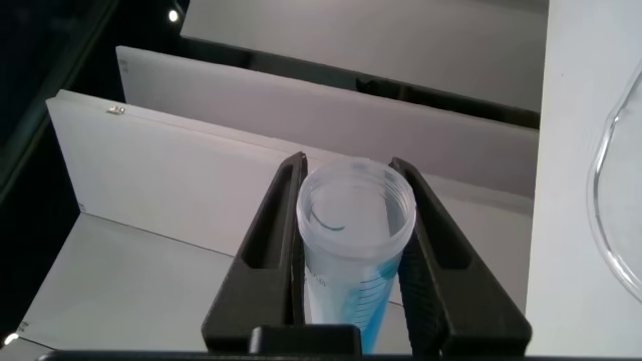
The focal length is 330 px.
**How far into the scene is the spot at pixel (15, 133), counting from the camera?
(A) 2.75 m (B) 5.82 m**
A

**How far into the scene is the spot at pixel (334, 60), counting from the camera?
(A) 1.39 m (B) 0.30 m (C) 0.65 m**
A

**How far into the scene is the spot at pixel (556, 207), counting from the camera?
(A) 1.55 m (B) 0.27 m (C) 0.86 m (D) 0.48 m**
B

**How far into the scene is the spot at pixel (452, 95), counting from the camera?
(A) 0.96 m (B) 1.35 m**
B

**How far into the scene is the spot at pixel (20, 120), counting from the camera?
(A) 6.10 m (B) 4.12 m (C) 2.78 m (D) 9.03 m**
C

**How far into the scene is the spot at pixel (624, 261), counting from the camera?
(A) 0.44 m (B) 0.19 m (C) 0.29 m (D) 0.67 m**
B

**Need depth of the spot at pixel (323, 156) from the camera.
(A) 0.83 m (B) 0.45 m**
A

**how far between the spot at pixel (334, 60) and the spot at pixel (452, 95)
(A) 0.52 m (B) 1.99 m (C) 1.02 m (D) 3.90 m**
A

